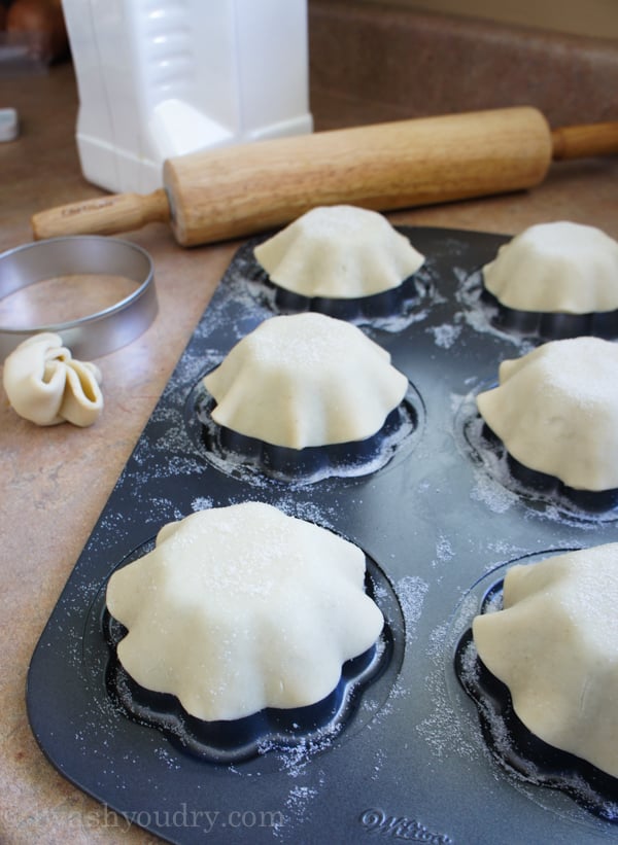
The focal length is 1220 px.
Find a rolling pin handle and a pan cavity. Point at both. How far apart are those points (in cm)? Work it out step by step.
Rolling pin handle: at (103, 215), depth ≈ 70.0 cm
Pan cavity: at (264, 725), depth ≈ 47.5 cm
Difference across the image ≈ 25.7 cm
Depth difference = 70.0 - 47.5 = 22.5 cm
Distance = √(difference across the image² + depth difference²) = √(25.7² + 22.5²) = 34.2 cm
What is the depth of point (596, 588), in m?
0.470
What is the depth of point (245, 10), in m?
0.718
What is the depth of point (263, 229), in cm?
73.1
